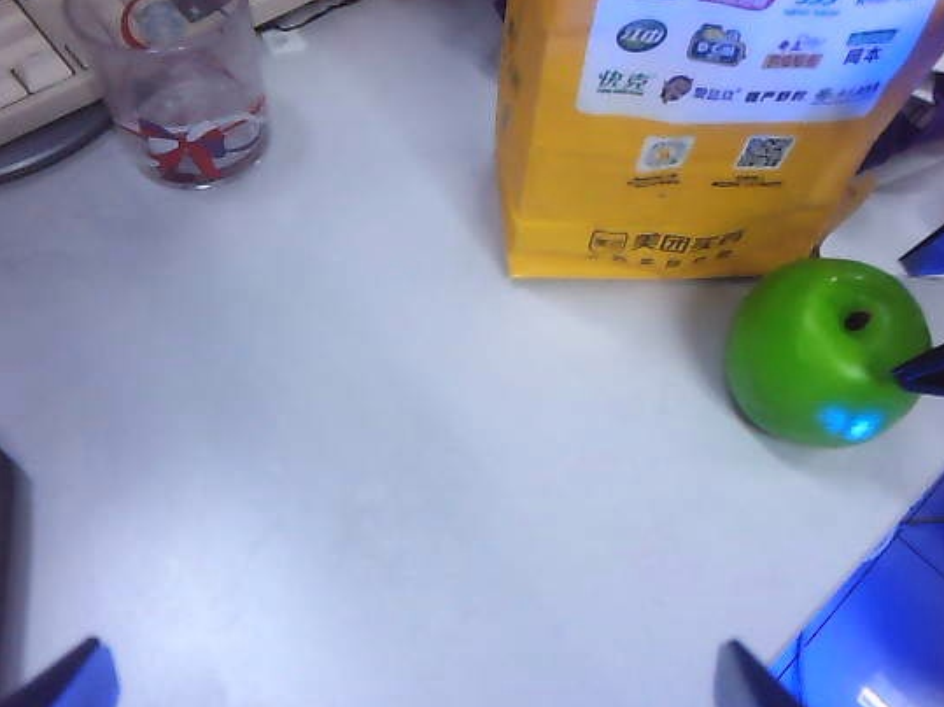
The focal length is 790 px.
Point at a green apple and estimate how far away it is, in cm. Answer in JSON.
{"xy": [820, 331], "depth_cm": 31.3}
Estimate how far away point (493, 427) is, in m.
0.355
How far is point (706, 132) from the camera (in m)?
0.305
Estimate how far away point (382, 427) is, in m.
0.351
